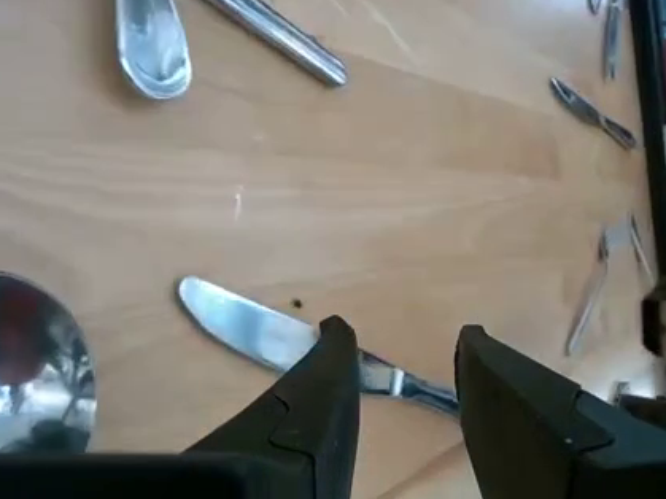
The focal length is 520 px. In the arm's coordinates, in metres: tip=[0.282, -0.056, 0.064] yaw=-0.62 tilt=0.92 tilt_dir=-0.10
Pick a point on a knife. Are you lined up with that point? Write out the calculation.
Knife: at (259, 328)
Where the gripper would land if it went straight down: (194, 331)
Gap right in the picture ≈ 0.025 m
Gap up in the picture ≈ -0.001 m
Picture right, in the arm's axes = (cos(yaw), sin(yaw)) = (cos(-0.62), sin(-0.62)) = (0.814, -0.581)
Picture up, in the arm's axes = (-sin(yaw), cos(yaw)) = (0.581, 0.814)
Move = gap right · picture right + gap up · picture up = 0.025 · (0.814, -0.581) + (-0.001) · (0.581, 0.814) = (0.020, -0.015) m
Goal = tip + move = (0.282, -0.056) + (0.020, -0.015) = (0.302, -0.071) m
Length of the move = √(0.020² + (-0.015)²) = 0.025 m
Lined up (within 0.02 m)? 0.025 ≥ 0.02, so no
